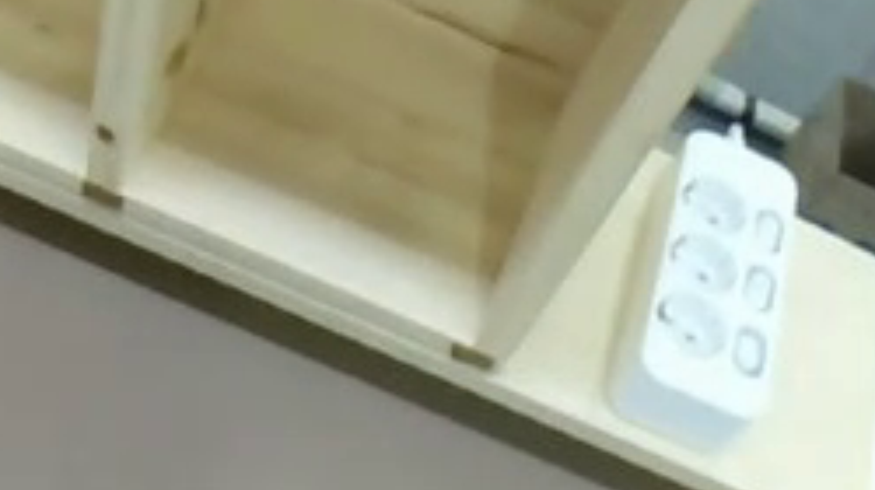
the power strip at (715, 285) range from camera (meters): 0.63
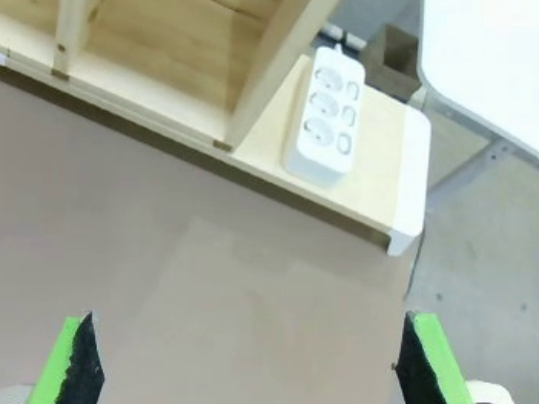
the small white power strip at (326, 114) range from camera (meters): 0.63
